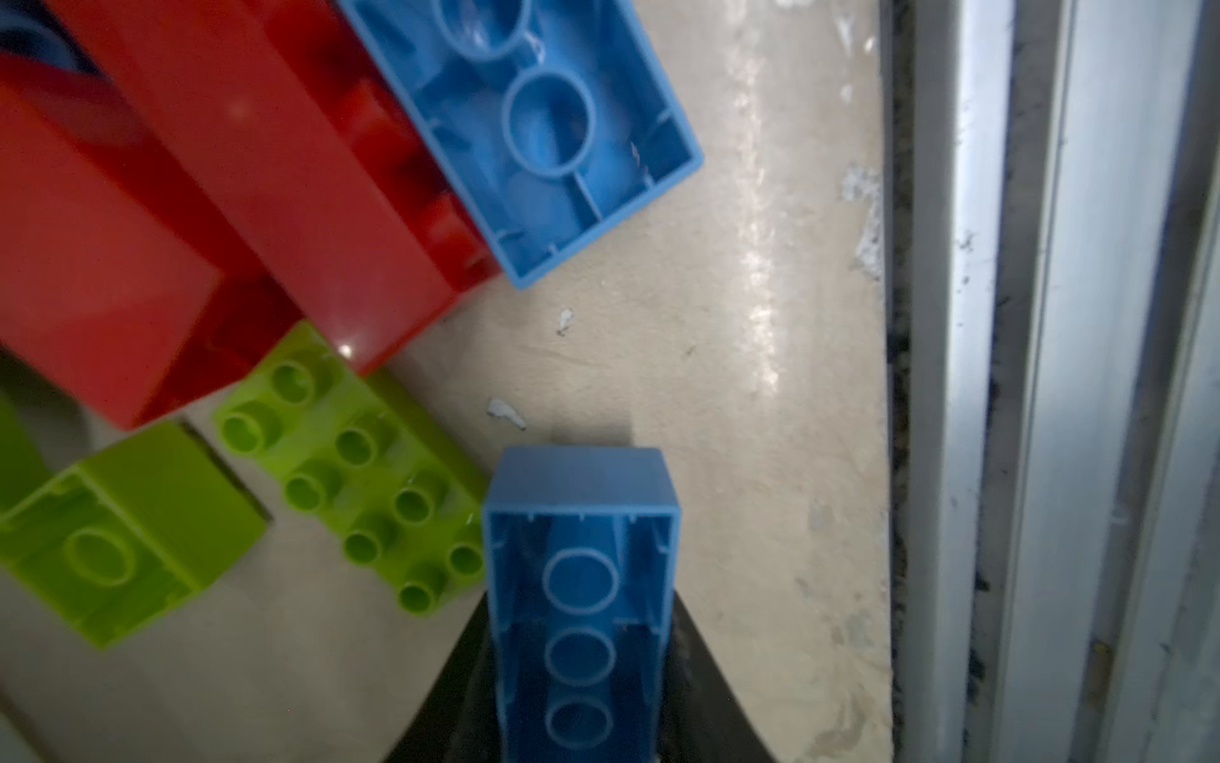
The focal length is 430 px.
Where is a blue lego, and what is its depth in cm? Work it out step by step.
Location: (561, 563)
Endpoints: (488, 604), (671, 604)
Size in the image = 671 − 488 = 183 px
Physical size ≈ 3.1 cm
Distance from the camera = focal length × physical size / size in the image = 430 × 3.1 / 183 = 7.3 cm
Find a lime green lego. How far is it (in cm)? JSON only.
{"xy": [366, 465], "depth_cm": 8.4}
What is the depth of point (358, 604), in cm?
11.4
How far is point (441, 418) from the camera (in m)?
0.097
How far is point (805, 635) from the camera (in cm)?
11.3
